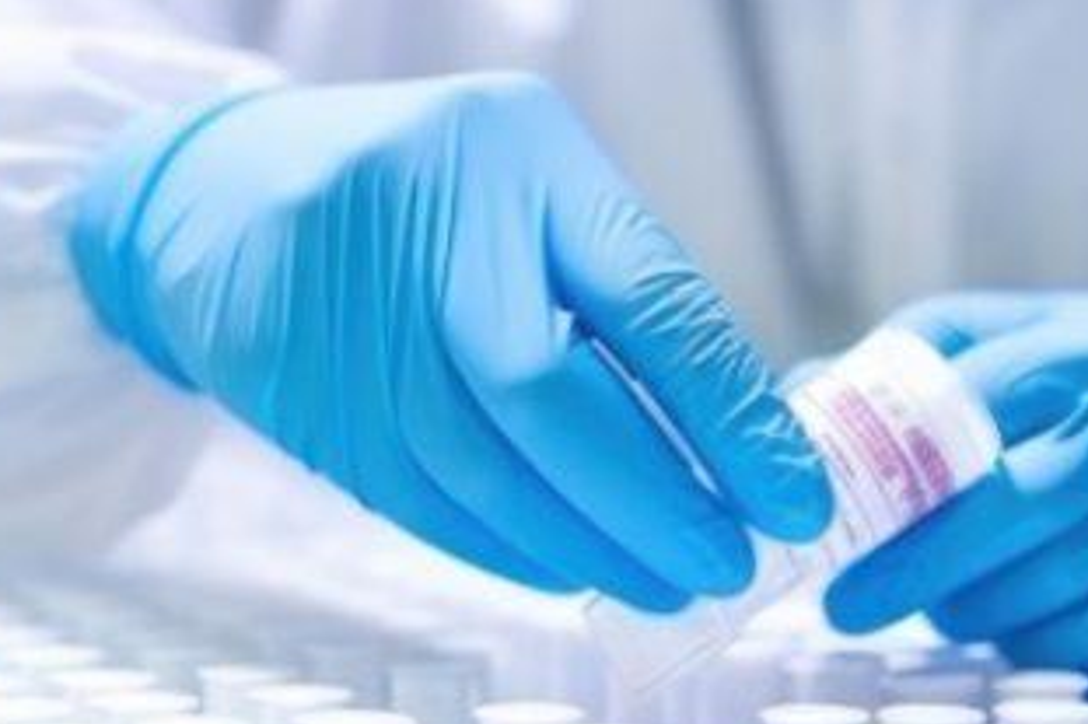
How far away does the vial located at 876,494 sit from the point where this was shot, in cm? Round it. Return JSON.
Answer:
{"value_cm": 93}
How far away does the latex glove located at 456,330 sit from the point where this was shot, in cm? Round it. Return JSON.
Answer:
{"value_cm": 94}
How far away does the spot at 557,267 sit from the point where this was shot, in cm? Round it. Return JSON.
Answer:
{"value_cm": 96}
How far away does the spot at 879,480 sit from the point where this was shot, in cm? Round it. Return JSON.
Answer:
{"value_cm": 93}
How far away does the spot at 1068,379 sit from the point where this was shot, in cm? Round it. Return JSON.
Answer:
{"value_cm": 100}
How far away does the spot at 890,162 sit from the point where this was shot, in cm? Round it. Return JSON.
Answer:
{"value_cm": 131}
